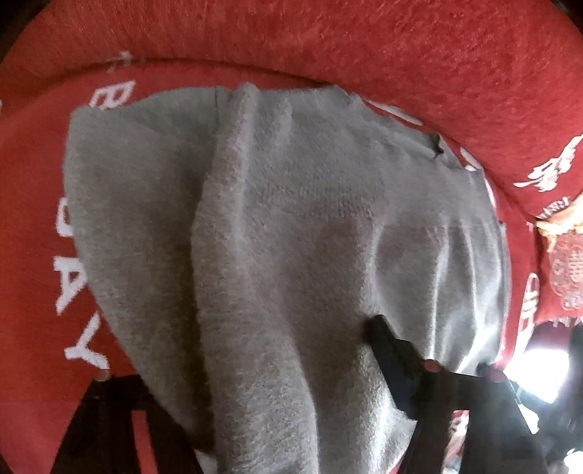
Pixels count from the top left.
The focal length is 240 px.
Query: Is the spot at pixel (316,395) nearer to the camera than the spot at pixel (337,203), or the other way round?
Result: spot at pixel (316,395)
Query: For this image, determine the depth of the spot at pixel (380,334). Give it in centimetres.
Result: 10.1
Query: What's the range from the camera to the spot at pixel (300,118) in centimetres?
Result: 14.8
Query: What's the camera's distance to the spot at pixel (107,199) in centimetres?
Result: 9.8
